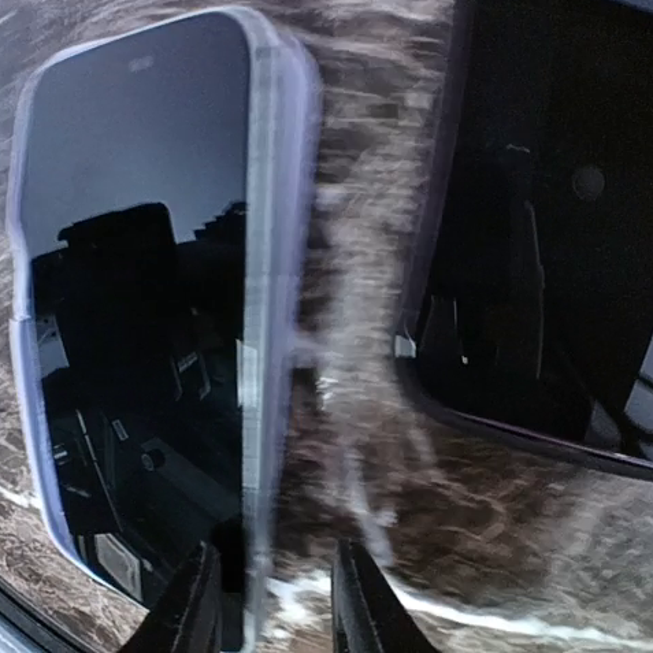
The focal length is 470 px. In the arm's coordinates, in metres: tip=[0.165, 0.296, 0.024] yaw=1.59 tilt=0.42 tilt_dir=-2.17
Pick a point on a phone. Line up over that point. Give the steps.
Phone: at (162, 181)
Where the gripper would land: (299, 526)
Error right in the image ≈ -0.025 m
Error up in the image ≈ 0.081 m
Image right, in the arm's axes = (cos(yaw), sin(yaw)) = (cos(1.59), sin(1.59)) = (-0.019, 1.000)
Image up, in the arm's axes = (-sin(yaw), cos(yaw)) = (-1.000, -0.019)
Move = error right × image right + error up × image up = -0.025 × (-0.019, 1.000) + 0.081 × (-1.000, -0.019) = (-0.081, -0.027) m
Target = tip + move = (0.165, 0.296) + (-0.081, -0.027) = (0.084, 0.269) m
Length of the move = √((-0.081)² + (-0.027)²) = 0.085 m
Lined up before moving (within 0.02 m)? 0.085 ≥ 0.02, so no
